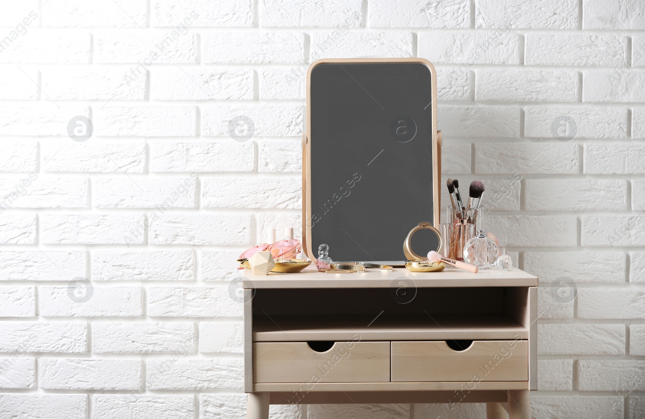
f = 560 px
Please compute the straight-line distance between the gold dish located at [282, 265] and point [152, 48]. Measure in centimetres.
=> That's roughly 69.7 cm.
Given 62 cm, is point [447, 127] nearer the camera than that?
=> No
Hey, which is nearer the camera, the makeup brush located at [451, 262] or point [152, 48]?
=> The makeup brush located at [451, 262], by the look of it.
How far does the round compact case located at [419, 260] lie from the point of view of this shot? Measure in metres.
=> 1.255 m from the camera.
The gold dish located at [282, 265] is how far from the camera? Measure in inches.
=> Its depth is about 47.1 in.
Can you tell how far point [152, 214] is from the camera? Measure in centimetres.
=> That's 146.0 cm.
